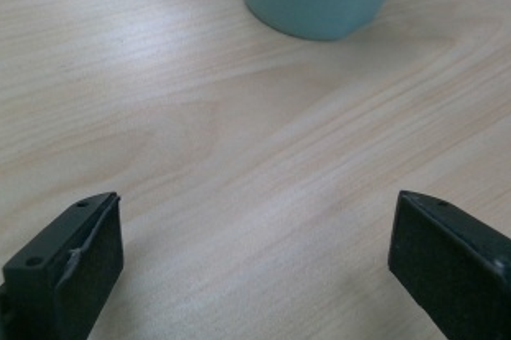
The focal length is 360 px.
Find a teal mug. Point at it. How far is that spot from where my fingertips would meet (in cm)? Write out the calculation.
Where the fingertips would meet: pixel (252, 212), depth ≈ 11.4 cm
Teal mug: pixel (317, 13), depth ≈ 16.1 cm
Forward = object depth − fingertip depth = 16.1 − 11.4 = 4.7 cm
Right of the fingertips ≈ 3.4 cm
Down from the fingertips ≈ -8.7 cm
Straight-line distance = √(forward² + right² + down²) = √(4.7² + 3.4² + (-8.7)²) = 10.5 cm
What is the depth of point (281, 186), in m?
0.13
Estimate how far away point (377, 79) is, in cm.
16.4
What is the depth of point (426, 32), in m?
0.19
